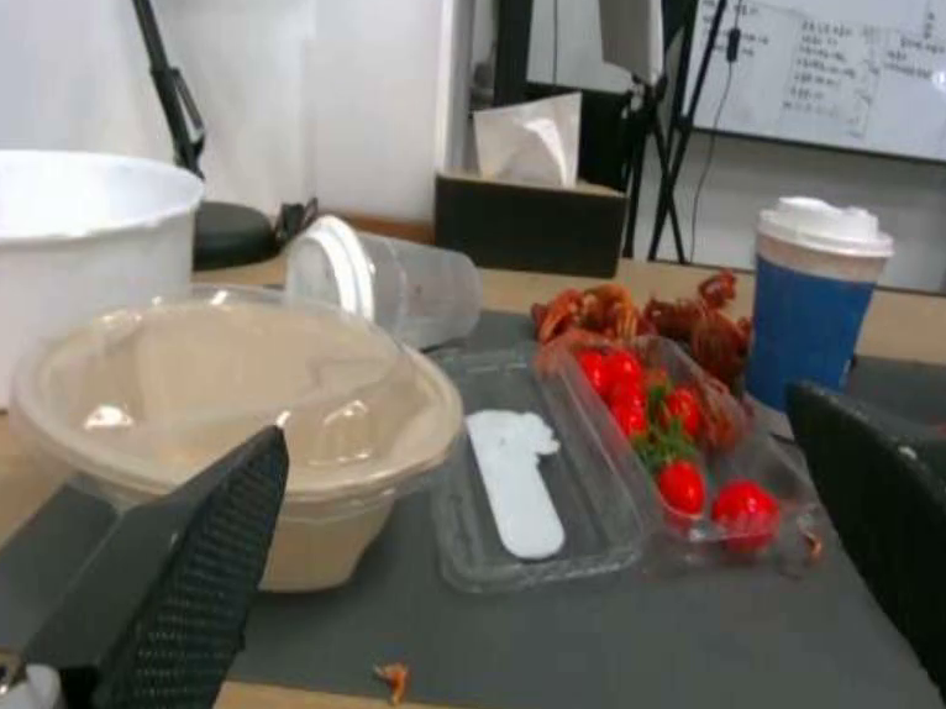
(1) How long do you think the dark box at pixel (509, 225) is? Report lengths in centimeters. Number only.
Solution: 21.9
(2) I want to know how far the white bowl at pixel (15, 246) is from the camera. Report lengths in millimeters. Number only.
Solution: 330
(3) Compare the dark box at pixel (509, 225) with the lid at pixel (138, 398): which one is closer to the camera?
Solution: lid
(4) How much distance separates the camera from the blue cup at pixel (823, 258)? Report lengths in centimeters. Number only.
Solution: 38.1
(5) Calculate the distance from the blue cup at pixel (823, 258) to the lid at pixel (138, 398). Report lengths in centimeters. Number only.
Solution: 40.0
